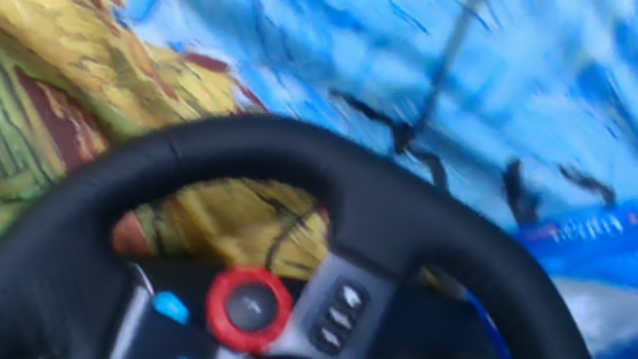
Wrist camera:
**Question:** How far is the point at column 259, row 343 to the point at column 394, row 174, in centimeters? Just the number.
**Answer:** 9.4

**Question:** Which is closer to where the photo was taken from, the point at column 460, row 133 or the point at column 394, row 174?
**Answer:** point at column 394, row 174

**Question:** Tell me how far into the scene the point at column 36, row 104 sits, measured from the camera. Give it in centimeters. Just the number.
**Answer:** 37.7

